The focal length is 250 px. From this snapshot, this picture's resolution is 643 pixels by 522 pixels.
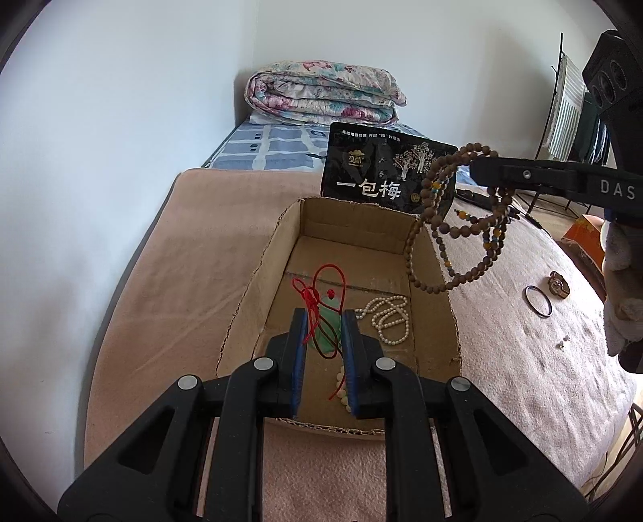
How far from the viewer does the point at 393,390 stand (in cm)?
6.5

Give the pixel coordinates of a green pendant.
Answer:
(327, 333)

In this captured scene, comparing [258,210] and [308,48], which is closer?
[258,210]

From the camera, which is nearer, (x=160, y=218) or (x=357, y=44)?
(x=160, y=218)

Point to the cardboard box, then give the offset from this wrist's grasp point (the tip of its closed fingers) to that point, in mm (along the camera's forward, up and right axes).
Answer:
[248,305], offset (62, -8, -60)

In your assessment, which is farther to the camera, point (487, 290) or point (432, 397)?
point (487, 290)

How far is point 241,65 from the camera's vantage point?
2.808 ft

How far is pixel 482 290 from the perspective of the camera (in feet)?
1.014

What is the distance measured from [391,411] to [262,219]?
0.351m

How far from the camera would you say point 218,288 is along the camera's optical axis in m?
0.263

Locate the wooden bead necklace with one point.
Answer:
[454, 232]

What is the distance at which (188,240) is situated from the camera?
1.044ft

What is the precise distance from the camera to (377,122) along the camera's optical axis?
1051 mm

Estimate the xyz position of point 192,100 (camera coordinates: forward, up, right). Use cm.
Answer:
(44.3, 35.9, -30.7)

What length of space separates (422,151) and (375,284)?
244 millimetres

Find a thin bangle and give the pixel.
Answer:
(537, 301)

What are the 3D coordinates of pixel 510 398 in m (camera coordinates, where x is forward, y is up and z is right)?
(0.178, -0.161, 0.208)

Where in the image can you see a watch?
(559, 284)

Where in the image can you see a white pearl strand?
(388, 317)

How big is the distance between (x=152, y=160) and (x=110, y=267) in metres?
0.199

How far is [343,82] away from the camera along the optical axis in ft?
2.889

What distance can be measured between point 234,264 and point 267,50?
1.459m

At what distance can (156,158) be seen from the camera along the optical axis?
0.337 metres
